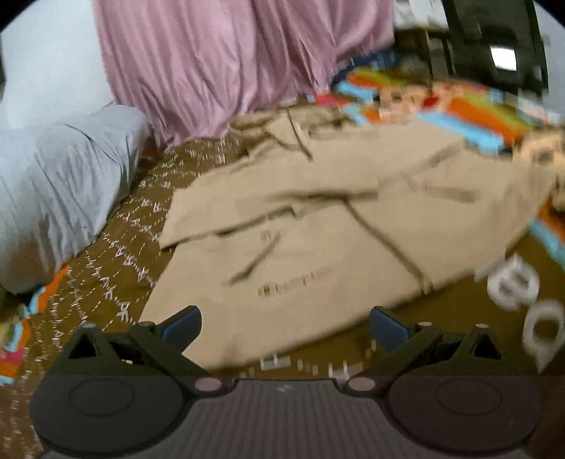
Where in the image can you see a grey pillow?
[52,197]

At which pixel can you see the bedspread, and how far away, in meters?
(116, 268), 0.427 meters

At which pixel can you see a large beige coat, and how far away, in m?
(334, 226), 0.325 m

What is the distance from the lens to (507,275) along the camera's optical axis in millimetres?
164

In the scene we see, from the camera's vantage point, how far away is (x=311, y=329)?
0.205 m

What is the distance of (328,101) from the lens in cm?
91.4

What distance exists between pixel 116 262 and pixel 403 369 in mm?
533

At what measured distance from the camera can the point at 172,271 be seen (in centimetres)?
32.7

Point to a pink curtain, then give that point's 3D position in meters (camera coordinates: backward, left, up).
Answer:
(226, 59), at (-0.895, 0.252, 0.790)

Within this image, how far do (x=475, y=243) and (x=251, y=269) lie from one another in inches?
9.68

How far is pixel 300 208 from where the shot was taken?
38.4 cm

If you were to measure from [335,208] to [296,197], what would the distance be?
8.0 centimetres

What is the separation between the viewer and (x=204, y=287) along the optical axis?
0.930ft

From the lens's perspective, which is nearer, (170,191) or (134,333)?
(134,333)

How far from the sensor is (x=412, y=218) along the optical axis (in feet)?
0.948

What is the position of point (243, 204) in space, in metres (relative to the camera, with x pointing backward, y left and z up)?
(-0.443, 0.071, 0.069)

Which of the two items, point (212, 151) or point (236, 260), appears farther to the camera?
point (212, 151)

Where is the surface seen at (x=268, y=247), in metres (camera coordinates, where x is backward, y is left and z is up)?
(-0.327, 0.022, -0.003)

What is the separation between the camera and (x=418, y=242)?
253mm

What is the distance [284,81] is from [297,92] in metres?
0.095

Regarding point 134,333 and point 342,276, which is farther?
point 342,276
